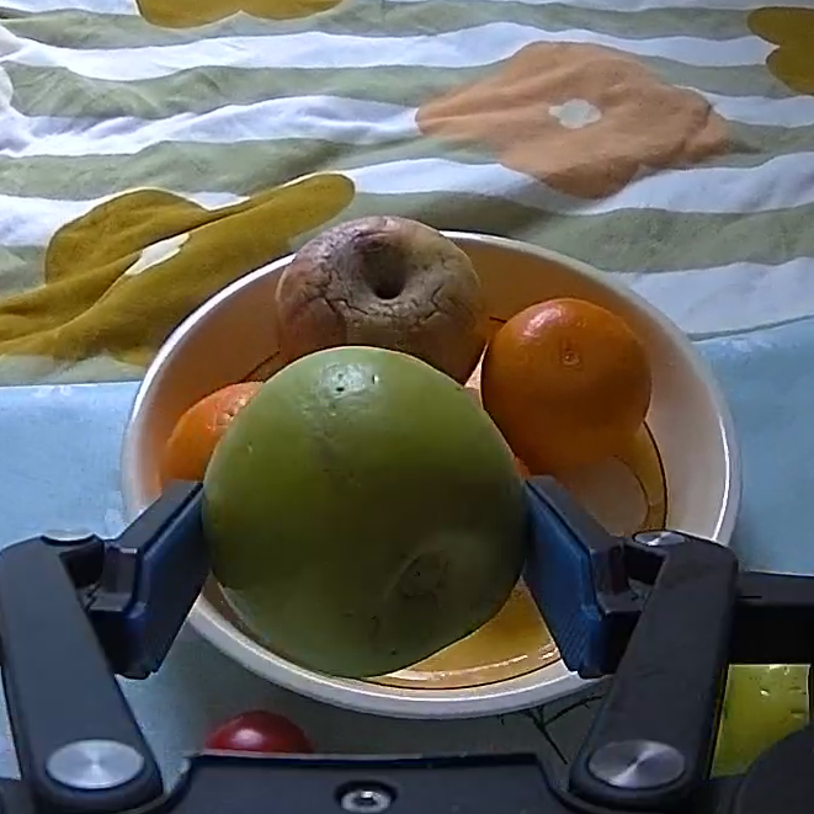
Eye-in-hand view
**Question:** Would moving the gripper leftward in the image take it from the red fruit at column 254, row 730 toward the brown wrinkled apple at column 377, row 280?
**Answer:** no

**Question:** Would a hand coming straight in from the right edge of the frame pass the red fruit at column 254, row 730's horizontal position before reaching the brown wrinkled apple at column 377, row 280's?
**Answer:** no

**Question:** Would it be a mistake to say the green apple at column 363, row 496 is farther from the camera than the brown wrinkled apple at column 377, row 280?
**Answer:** yes

